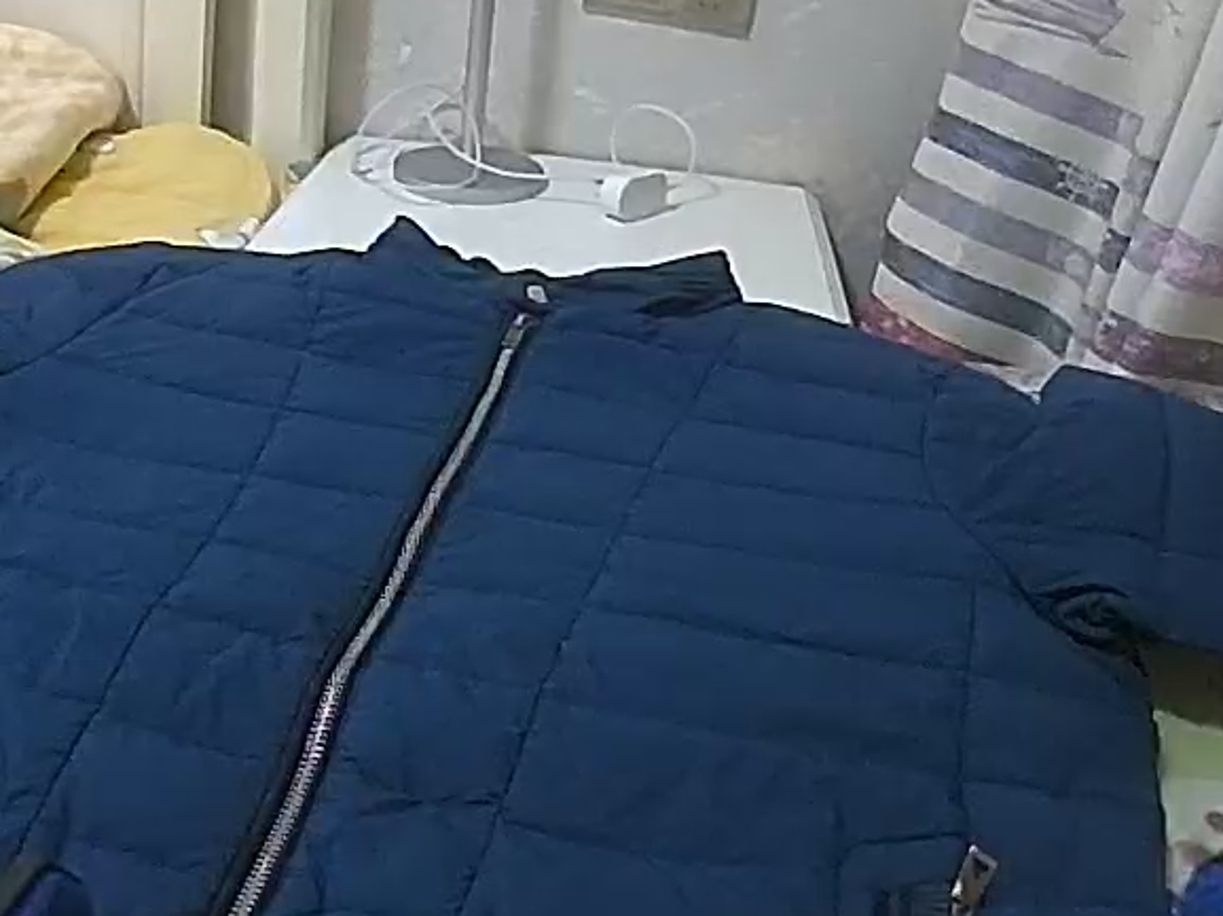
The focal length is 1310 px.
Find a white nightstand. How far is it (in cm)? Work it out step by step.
Pixel: (767, 223)
Edge pixels: (295, 190), (832, 254)
Size in pixels = √((832 - 295)² + (254 - 190)²) = 541 px
True size ≈ 52.4 cm
Depth = focal length · true size / size in pixels = 1310 · 52.4 / 541 = 126.9 cm
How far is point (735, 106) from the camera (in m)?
1.345
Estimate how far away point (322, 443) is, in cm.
52.6
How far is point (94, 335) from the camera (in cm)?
58.0
